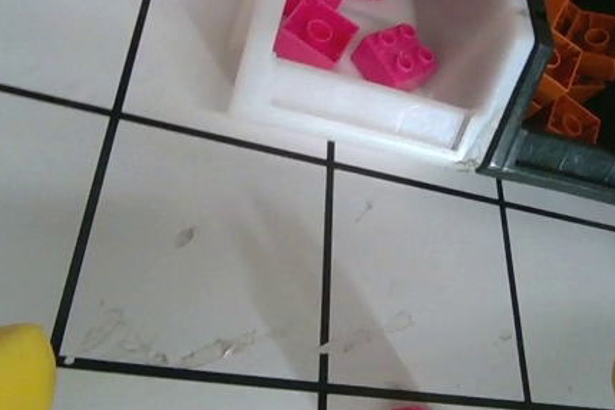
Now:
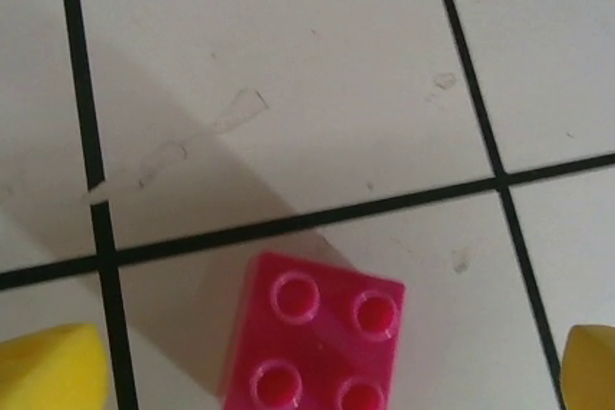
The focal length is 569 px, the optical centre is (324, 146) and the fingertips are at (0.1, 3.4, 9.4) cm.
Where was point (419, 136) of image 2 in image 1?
[487, 365]
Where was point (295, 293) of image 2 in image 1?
out of view
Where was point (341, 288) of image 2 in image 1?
out of view
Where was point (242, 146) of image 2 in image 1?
[397, 343]
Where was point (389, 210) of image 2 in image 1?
[465, 404]
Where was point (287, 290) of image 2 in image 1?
out of view
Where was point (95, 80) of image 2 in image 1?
[332, 284]
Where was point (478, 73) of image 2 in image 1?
[523, 336]
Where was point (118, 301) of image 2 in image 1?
out of view
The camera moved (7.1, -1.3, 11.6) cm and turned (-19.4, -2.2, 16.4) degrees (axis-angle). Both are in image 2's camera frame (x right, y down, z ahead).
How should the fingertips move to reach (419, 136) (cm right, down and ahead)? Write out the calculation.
In image 1: (487, 365)
Lens distortion: small
With the camera's turn undone = (487, 365) rotated by (19.4, 2.2, -16.4) degrees = (528, 112)
Disparity in x = 528 - 419 = 109 px
Pixels from centre = 528 - 324 = 204 px
Depth = (focal length * move right - pixels from centre * move ahead) / disparity = (569 * 7.1 - 204 * 11.6) / 109 = (4039.9 - 2366.4) / 109 = 1673.5 / 109 = 15.4 cm
Right of the camera = (x - centre x) * depth / focal length = (419 - 324) * 15.4 / 569 = 2.6 cm
Down from the camera = (y - centre y) * depth / focal length = (136 - 146) * 15.4 / 569 = -0.3 cm
Offset = (right, down, depth) - fingertips = (2.6, -0.3, 15.4) - (0.1, 3.4, 9.4) = (2.5, -3.7, 6.0) cm
Between the fingers? no
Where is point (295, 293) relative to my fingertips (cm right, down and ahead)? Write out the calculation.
In image 1: out of view, so can't triangulate
Depth ≈ 10.8 cm
Right of the camera = (x - centre x) * depth / focal length = (295 - 324) * 10.8 / 569 = -0.6 cm
Down from the camera = (y - centre y) * depth / focal length = (293 - 146) * 10.8 / 569 = 2.8 cm
Offset = (right, down, depth) - fingertips = (-0.6, 2.8, 10.8) - (0.1, 3.4, 9.4) = (-0.7, -0.6, 1.4) cm
Between the fingers? no
